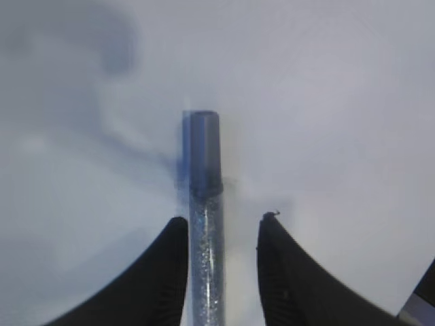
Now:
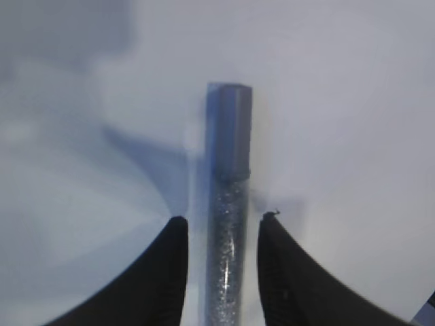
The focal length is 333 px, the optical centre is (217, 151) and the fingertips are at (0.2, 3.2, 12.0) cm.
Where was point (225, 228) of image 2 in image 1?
[203, 239]
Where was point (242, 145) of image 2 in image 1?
[214, 164]
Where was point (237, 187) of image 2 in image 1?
[212, 202]
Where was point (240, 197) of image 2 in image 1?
[215, 210]
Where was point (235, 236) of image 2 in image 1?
[212, 246]
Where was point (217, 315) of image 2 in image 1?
[202, 321]
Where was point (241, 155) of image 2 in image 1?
[213, 173]
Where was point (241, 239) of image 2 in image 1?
[219, 248]
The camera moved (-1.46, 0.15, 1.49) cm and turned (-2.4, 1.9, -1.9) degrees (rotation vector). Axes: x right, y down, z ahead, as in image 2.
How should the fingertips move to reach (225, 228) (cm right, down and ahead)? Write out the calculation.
Same point in image 1: (203, 239)
Lens distortion: small
Without the rotation = (203, 239) rotated by (2.4, -1.9, 1.9) degrees = (189, 224)
Parallax in x = 189 − 225 = -36 px
Pixels from centre = 189 − 217 = -28 px
Depth = (focal length × move right − pixels from centre × move ahead) / parallax = (333 × (-1.46) − (-28) × 1.49) / (-36) = (-486.18 − (-41.72)) / (-36) = -444.46 / (-36) = 12.3 cm
Right of the camera = (x − centre x) × depth / focal length = (225 − 217) × 12.3 / 333 = 0.3 cm
Down from the camera = (y − centre y) × depth / focal length = (228 − 151) × 12.3 / 333 = 2.8 cm
From the fingertips = (right, down, depth) − fingertips = (0.3, 2.8, 12.3) − (0.2, 3.2, 12.0) = (0.1, -0.4, 0.3) cm
Would the fingertips close on that exact spot? yes
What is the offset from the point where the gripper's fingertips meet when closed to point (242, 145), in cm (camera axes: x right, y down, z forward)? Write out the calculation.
Same point in image 1: (214, 164)
Lens distortion: small
Without the rotation = (214, 164) rotated by (2.4, -1.9, 1.9) degrees = (203, 150)
Parallax in x = 203 − 242 = -39 px
Pixels from centre = 203 − 217 = -14 px
Depth = (focal length × move right − pixels from centre × move ahead) / parallax = (333 × (-1.46) − (-14) × 1.49) / (-39) = (-486.18 − (-20.86)) / (-39) = -465.32 / (-39) = 11.9 cm
Right of the camera = (x − centre x) × depth / focal length = (242 − 217) × 11.9 / 333 = 0.9 cm
Down from the camera = (y − centre y) × depth / focal length = (145 − 151) × 11.9 / 333 = -0.2 cm
From the fingertips = (right, down, depth) − fingertips = (0.9, -0.2, 11.9) − (0.2, 3.2, 12.0) = (0.7, -3.4, -0.1) cm
Would the fingertips close on that exact spot? no
